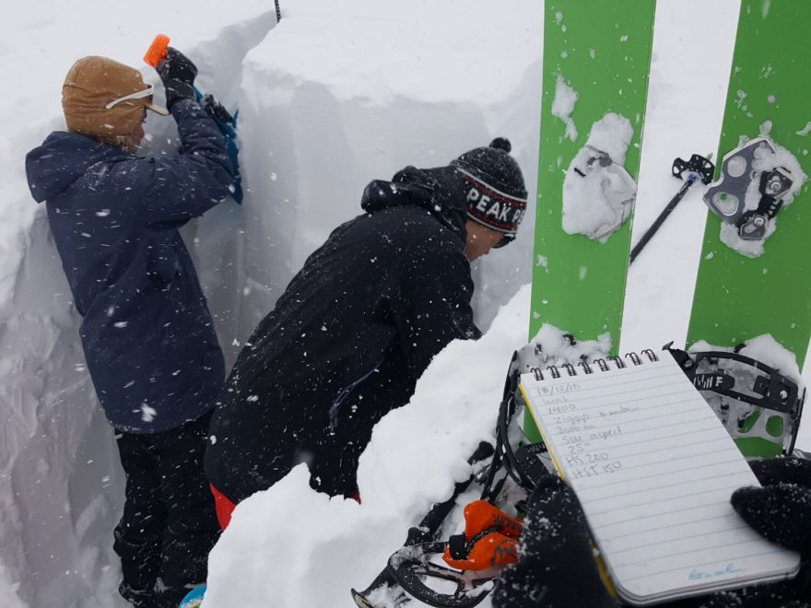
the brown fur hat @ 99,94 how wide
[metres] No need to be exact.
0.18 metres
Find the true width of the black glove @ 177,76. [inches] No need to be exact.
4 inches
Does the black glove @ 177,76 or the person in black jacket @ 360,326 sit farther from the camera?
the black glove
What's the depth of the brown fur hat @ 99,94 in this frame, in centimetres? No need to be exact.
233 centimetres
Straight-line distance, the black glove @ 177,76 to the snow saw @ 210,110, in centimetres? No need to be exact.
12 centimetres
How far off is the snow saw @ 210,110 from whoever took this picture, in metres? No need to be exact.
2.68 metres
